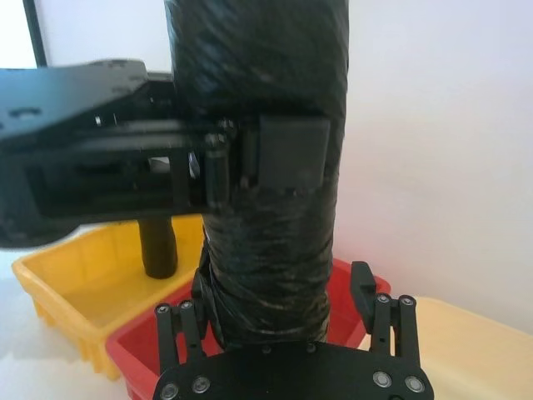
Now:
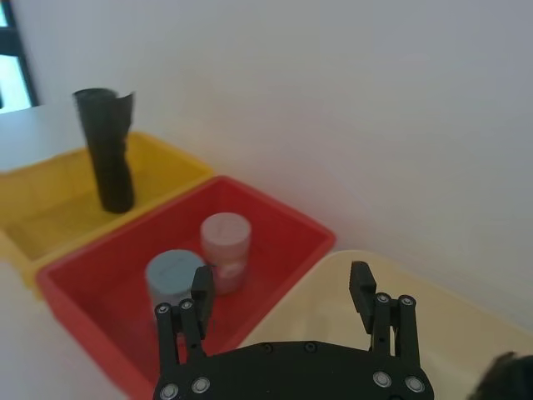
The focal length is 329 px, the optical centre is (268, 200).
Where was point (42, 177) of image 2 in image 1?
[93, 246]
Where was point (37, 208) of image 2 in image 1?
[86, 278]
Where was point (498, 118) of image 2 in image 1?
out of view
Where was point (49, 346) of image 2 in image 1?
out of view
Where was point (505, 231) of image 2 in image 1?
out of view
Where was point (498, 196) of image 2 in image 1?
out of view
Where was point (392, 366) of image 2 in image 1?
on the gripper
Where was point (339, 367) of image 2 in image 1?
on the gripper
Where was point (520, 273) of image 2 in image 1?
out of view
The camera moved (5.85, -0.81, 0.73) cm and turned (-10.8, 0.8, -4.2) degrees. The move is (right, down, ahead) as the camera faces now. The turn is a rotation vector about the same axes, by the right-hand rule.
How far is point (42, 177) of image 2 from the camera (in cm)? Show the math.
Same point in image 1: (93, 246)
Lens distortion: small
Without the rotation = (93, 246) rotated by (10.8, -0.8, 4.2) degrees = (87, 171)
Shift in x = 87 − 42 = 45 px
Pixels from centre = 87 − 268 = -181 px
Depth = (focal length × move right − pixels from centre × move ahead) ÷ shift = (329 × 5.85 − (-181) × 0.73) ÷ 45 = (1924.65 − (-132.13)) ÷ 45 = 2056.78 ÷ 45 = 45.7 cm
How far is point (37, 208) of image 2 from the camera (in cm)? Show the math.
Same point in image 1: (86, 278)
Lens distortion: small
Without the rotation = (86, 278) rotated by (10.8, -0.8, 4.2) degrees = (81, 202)
Shift in x = 81 − 37 = 44 px
Pixels from centre = 81 − 268 = -187 px
Depth = (focal length × move right − pixels from centre × move ahead) ÷ shift = (329 × 5.85 − (-187) × 0.73) ÷ 44 = (1924.65 − (-136.51)) ÷ 44 = 2061.16 ÷ 44 = 46.8 cm
